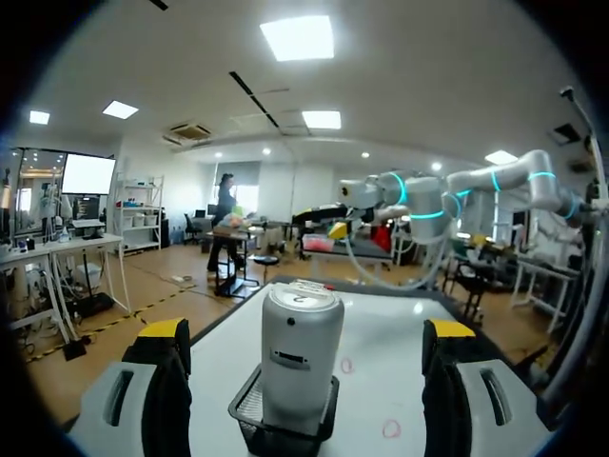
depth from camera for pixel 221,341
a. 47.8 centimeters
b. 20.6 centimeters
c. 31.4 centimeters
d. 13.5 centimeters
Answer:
c. 31.4 centimeters
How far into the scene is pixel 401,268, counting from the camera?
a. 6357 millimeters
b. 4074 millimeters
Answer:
b. 4074 millimeters
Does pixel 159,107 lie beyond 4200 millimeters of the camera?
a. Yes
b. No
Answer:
b. No
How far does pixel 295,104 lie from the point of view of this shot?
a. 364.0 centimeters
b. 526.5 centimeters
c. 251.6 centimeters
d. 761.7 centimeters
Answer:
c. 251.6 centimeters
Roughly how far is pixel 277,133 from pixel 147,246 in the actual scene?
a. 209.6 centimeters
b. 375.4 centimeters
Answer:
b. 375.4 centimeters
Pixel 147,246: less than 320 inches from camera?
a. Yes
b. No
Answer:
a. Yes
